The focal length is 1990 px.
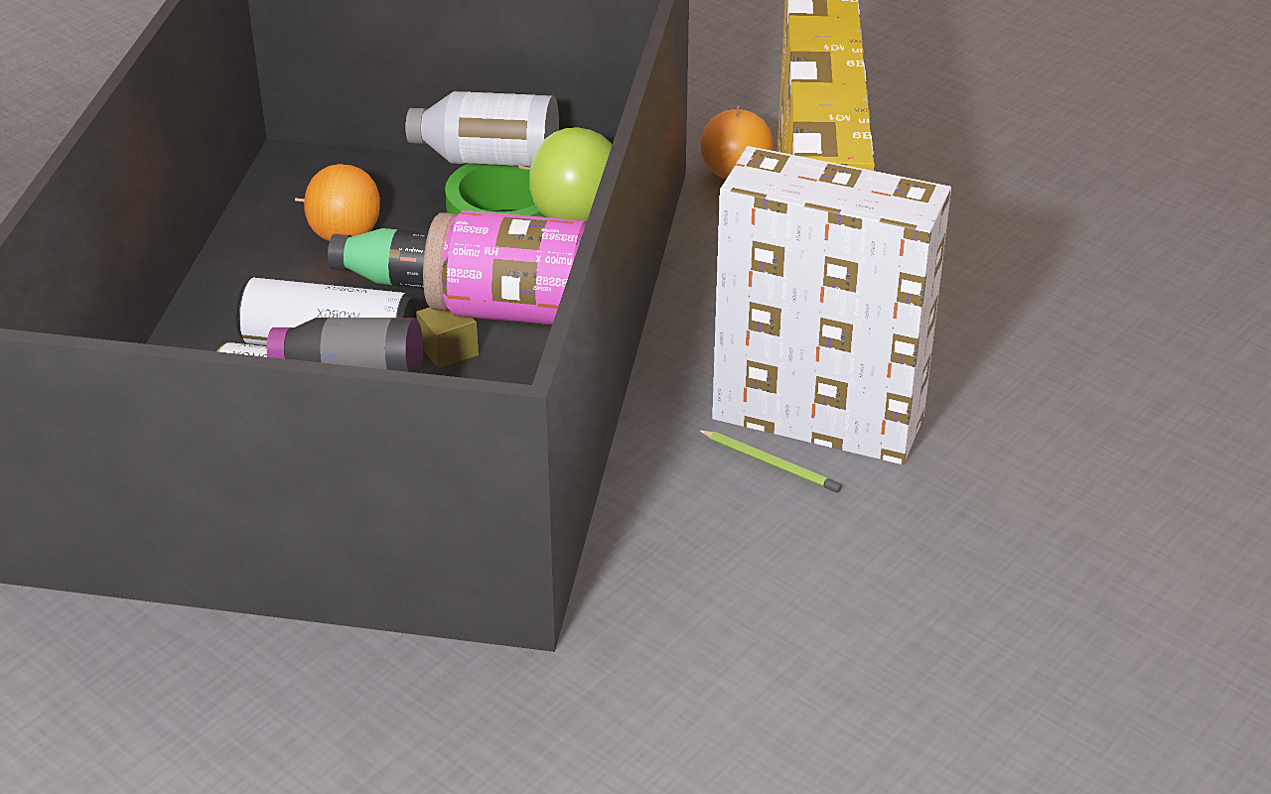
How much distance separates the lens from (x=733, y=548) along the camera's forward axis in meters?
1.417

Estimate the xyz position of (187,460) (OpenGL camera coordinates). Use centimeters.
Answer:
(-28.9, -4.1, -128.3)

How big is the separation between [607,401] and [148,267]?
40.3 cm

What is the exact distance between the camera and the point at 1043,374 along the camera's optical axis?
1572mm

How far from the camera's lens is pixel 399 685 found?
1315 millimetres

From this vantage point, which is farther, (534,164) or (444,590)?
(534,164)

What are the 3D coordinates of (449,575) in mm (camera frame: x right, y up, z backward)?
(-122, -117, -1309)

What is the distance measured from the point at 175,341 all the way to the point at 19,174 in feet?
1.029

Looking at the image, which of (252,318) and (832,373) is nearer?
(832,373)

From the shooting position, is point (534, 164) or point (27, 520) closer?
point (27, 520)

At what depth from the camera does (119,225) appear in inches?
59.77

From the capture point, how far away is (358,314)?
154.9cm

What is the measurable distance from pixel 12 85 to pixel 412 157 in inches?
16.47

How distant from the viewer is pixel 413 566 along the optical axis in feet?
4.297

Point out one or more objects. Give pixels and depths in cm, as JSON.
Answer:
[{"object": "bottle", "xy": [352, 342], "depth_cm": 140.9}, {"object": "pencil", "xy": [774, 461], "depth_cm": 148.1}]

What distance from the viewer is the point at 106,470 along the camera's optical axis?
1302 mm

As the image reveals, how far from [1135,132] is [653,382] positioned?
0.585 m

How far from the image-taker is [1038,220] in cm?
174.0
